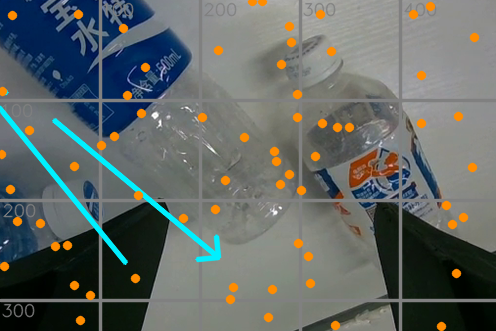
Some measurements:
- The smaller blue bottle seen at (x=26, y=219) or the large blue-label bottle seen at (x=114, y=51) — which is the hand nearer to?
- the large blue-label bottle
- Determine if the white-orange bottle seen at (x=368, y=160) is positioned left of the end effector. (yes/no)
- no
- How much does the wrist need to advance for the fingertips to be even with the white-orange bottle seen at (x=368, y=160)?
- 0.056 metres
